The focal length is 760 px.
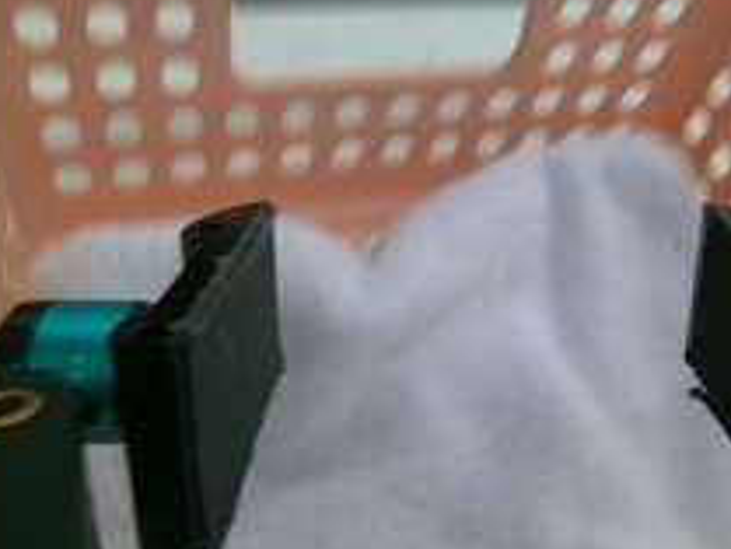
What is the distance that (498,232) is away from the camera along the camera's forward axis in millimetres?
221

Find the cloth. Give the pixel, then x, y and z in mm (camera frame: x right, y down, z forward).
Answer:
(512, 382), at (38, 28, 196)

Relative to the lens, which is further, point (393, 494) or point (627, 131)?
point (627, 131)

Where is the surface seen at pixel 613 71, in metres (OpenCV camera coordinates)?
(0.074, -0.060, 0.218)

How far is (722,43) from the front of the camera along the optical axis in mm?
208

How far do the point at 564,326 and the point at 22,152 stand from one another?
150 mm

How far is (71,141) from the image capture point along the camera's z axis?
0.644 feet

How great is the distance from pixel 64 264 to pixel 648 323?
163 mm

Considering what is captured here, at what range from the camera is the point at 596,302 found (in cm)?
21.5

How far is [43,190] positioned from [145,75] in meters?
0.045

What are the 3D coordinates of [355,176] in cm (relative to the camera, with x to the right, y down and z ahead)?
(-0.3, -3.0, 22.8)

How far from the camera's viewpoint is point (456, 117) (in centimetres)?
21.9

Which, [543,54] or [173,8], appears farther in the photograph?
[543,54]

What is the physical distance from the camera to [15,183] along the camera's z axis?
19.9 centimetres

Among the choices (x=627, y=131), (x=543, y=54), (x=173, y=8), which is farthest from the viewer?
(x=627, y=131)

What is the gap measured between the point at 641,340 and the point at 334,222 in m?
0.097

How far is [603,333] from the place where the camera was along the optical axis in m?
0.210

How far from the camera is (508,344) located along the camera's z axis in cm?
20.2
